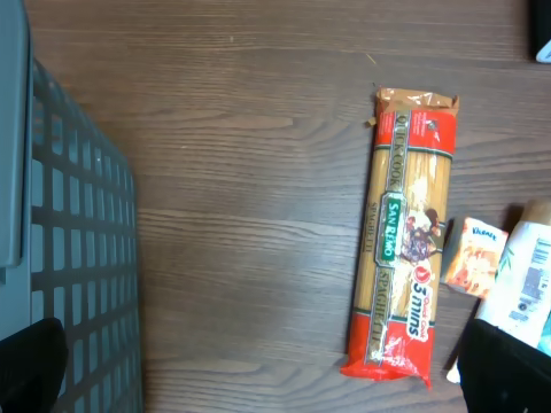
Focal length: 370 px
From the camera, how far is the point at 475,225?
A. 40.1 cm
B. 21.3 cm
A. 40.1 cm
Give the depth of the point at 533,95 relative to the camera.
A. 100.5 cm
B. 45.1 cm
C. 30.2 cm
D. 67.3 cm
B. 45.1 cm
Hey, which is nearer the camera, the point at 219,63 or the point at 53,266?
A. the point at 53,266
B. the point at 219,63
A. the point at 53,266
Can you see whether the point at 470,260 or the point at 69,321 is farther from the camera?
A. the point at 69,321
B. the point at 470,260
B. the point at 470,260
I'd like the distance from the camera to the point at 313,388.
A. 19.2 cm
B. 41.1 cm
C. 9.0 cm
B. 41.1 cm
Checking: how far is the point at 533,95 from the point at 219,63?
A. 37.5 cm
B. 23.8 cm
A. 37.5 cm
